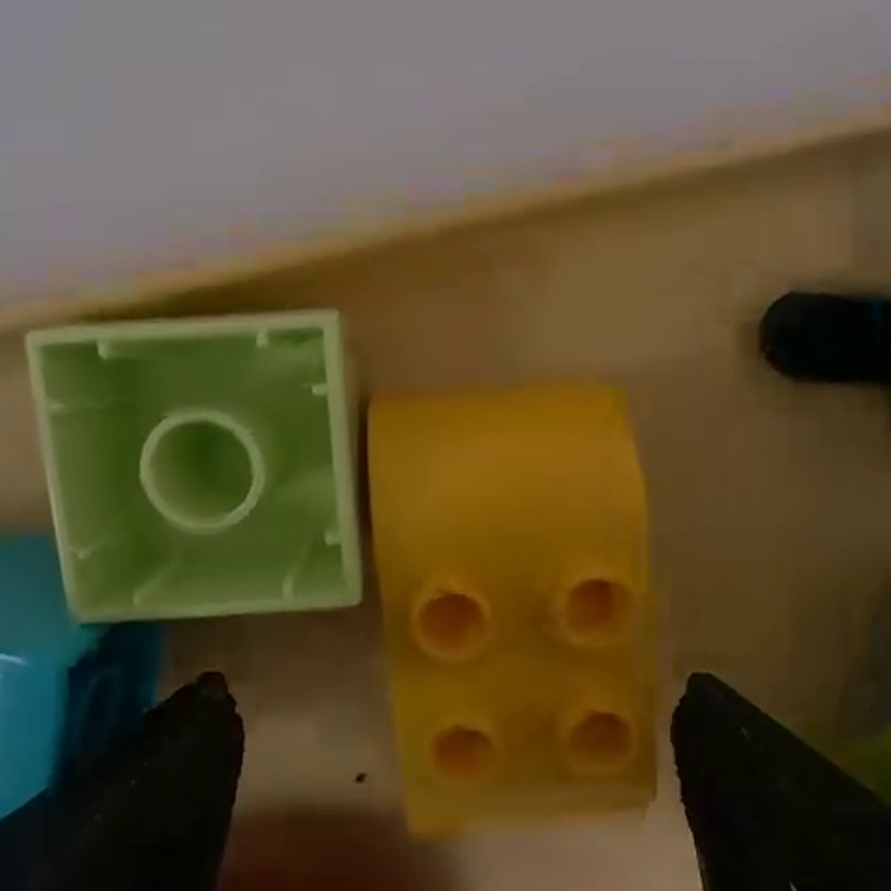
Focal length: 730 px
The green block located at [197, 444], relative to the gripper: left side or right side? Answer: Left.
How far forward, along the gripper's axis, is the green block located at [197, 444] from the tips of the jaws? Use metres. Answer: 0.006 m.
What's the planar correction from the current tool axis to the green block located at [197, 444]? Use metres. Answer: Left 0.030 m, up 0.036 m.
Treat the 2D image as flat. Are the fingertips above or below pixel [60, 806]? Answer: Above.
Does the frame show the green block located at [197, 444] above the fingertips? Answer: Yes.
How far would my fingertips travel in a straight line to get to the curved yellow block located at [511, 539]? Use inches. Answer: 1.1 in.
